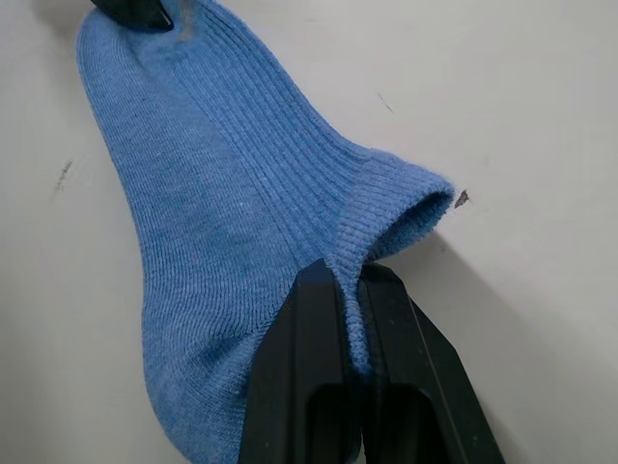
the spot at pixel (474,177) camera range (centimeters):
12.2
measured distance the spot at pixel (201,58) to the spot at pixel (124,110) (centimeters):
3.7
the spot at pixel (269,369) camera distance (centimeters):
6.1
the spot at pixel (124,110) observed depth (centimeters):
14.3
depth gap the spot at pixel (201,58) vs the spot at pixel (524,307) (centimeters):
5.0
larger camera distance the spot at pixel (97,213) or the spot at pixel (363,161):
spot at pixel (97,213)
